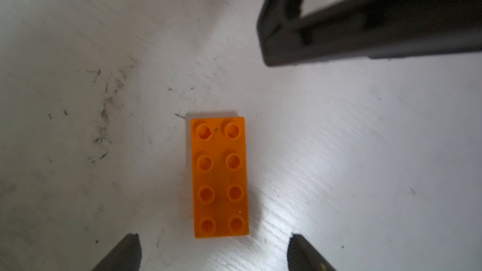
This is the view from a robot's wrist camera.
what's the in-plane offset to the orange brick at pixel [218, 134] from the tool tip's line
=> 0.2 cm right / 3.9 cm up
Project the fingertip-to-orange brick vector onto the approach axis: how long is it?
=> 3.3 cm
